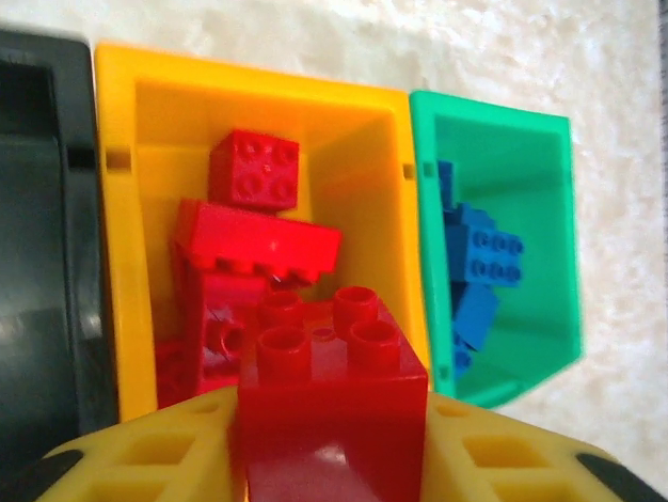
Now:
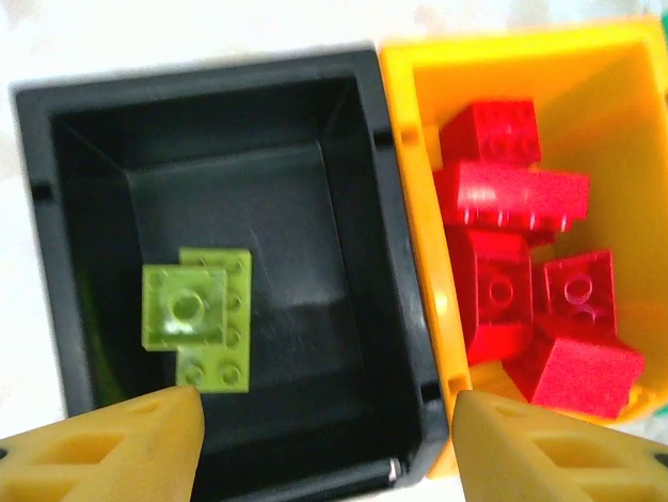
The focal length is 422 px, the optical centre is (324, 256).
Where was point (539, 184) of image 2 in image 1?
[286, 235]
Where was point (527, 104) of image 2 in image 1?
[292, 145]
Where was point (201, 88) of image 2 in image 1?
out of view
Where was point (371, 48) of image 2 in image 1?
[85, 41]
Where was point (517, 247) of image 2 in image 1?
[260, 293]
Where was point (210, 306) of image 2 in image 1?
out of view
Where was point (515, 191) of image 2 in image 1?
[260, 240]
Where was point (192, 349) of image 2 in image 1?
out of view
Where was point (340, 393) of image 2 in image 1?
[42, 447]
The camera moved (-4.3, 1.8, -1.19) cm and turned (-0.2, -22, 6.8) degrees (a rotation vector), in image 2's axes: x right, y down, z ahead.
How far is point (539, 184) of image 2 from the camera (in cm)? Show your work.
Same point in image 1: (286, 235)
Lens distortion: small
Without the rotation = (286, 235) rotated by (0.2, 22, -6.8) degrees = (449, 228)
Disparity in x = 449 − 539 = -90 px
Pixels from centre = 449 − 324 = 125 px
Depth = (focal length × move right − pixels from centre × move ahead) / disparity = (422 × (-4.3) − 125 × (-1.19)) / (-90) = (-1814.6 − (-148.75)) / (-90) = -1665.85 / (-90) = 18.5 cm
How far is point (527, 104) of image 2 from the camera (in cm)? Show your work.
Same point in image 1: (292, 145)
Lens distortion: small
Without the rotation = (292, 145) rotated by (0.2, 22, -6.8) degrees = (444, 134)
Disparity in x = 444 − 527 = -83 px
Pixels from centre = 444 − 324 = 120 px
Depth = (focal length × move right − pixels from centre × move ahead) / disparity = (422 × (-4.3) − 120 × (-1.19)) / (-83) = (-1814.6 − (-142.8)) / (-83) = -1671.8 / (-83) = 20.1 cm
